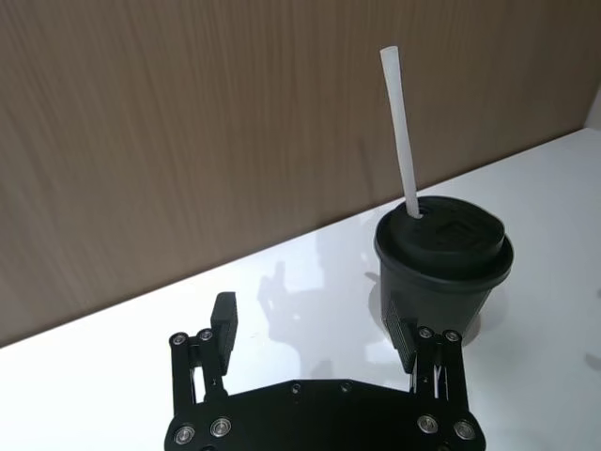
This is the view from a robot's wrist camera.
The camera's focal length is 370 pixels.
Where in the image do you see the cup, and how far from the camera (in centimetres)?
(441, 272), 22 cm
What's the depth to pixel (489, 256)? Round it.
22 cm
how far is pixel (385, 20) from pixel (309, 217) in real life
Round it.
21 cm
